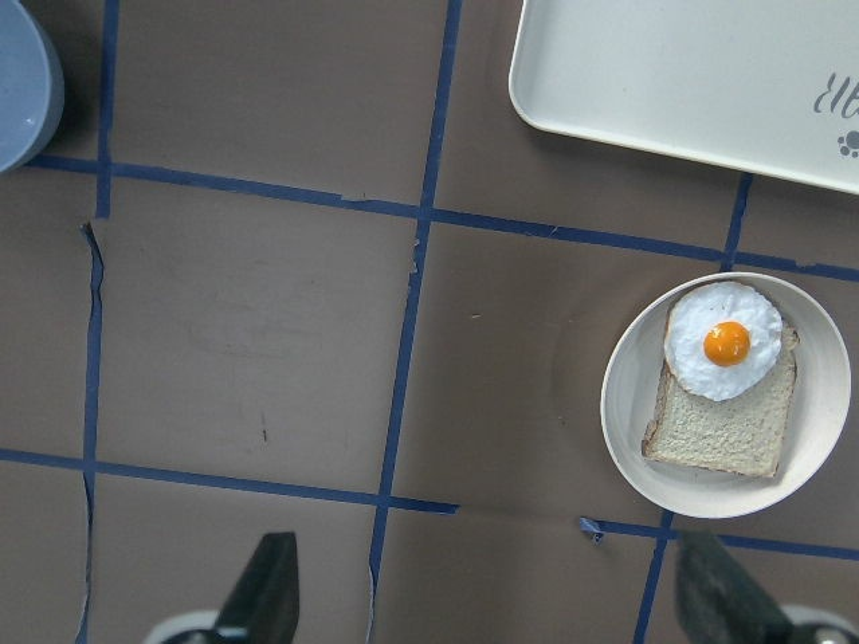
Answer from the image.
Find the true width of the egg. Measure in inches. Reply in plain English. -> Around 3.5 inches, I'd say.
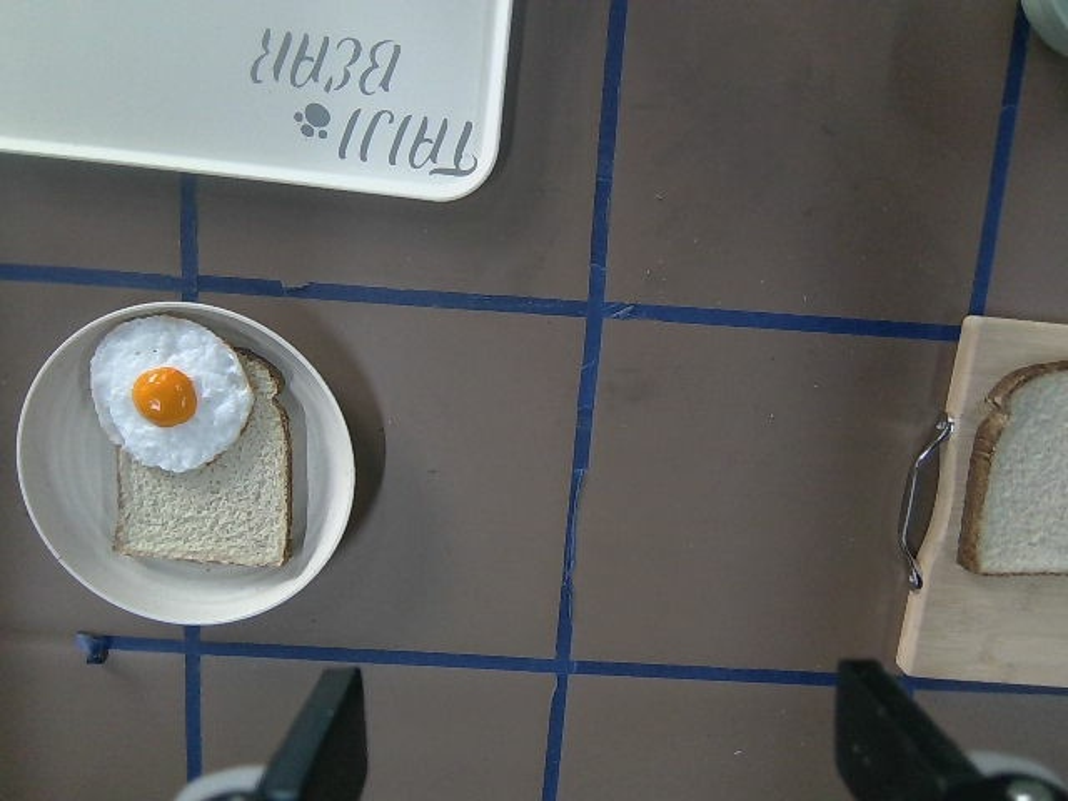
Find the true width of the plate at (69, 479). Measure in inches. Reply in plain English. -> Around 7.8 inches, I'd say.
